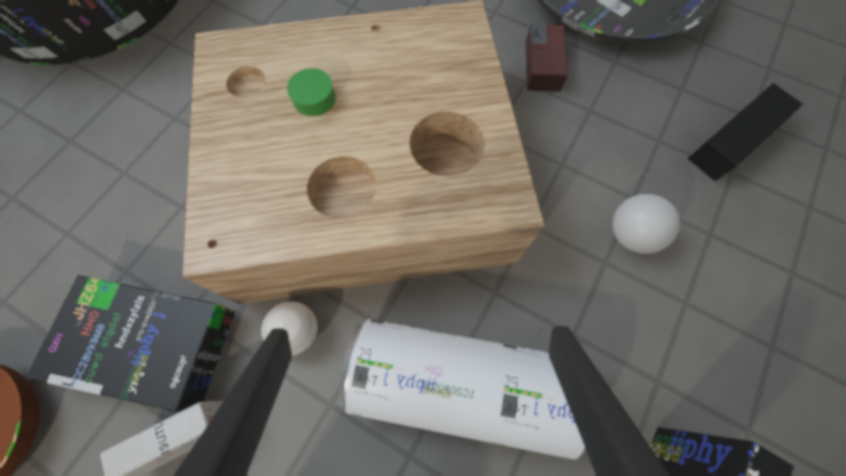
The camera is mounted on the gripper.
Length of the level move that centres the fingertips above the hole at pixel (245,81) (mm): 198
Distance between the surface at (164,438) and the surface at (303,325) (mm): 89
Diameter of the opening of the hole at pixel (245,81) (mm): 25
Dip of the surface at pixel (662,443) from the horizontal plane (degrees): 90
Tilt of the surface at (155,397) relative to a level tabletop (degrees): 0
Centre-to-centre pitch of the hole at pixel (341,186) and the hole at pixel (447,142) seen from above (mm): 66
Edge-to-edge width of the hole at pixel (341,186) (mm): 39
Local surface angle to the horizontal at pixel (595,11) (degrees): 0
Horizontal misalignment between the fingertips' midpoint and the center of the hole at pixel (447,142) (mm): 120
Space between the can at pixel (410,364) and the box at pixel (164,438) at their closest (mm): 69
